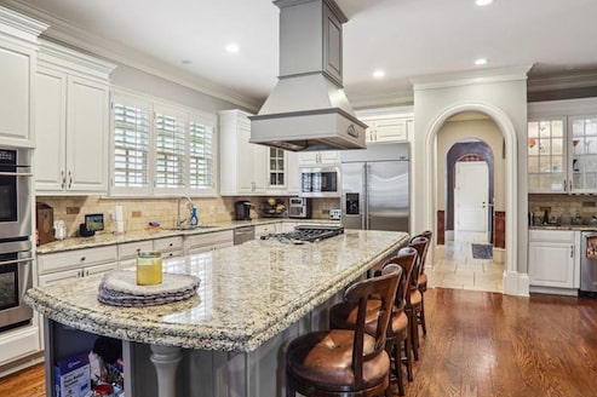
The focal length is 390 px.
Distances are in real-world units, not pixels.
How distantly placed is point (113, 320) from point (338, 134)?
199cm

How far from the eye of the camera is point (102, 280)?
5.15 ft

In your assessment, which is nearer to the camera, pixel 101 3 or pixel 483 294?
pixel 101 3

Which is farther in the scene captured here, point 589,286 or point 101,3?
point 589,286

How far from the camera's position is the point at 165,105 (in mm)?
4596

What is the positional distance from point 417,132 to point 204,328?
4.84m

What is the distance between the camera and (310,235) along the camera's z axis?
3.17 m

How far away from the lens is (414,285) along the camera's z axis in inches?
113

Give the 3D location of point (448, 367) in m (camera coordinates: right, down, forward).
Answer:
(1.10, 1.24, 2.90)

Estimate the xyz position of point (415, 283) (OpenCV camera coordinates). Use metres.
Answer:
(0.86, 0.63, 2.88)

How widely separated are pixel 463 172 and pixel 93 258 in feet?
34.1

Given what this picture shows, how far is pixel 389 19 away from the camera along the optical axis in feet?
11.5

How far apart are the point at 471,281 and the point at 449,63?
307 centimetres

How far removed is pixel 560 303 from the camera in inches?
181

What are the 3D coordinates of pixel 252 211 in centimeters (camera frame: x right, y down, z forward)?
(-76, 21, 636)

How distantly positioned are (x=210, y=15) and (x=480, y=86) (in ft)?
11.6

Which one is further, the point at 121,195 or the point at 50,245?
the point at 121,195

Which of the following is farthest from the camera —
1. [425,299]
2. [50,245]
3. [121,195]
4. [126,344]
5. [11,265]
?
[425,299]

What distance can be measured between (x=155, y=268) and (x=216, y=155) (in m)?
4.15

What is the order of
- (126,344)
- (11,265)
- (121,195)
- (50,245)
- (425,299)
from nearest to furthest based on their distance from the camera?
(126,344), (11,265), (50,245), (121,195), (425,299)

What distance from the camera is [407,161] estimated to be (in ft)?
17.5

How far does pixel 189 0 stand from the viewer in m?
3.09

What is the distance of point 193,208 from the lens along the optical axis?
4852mm
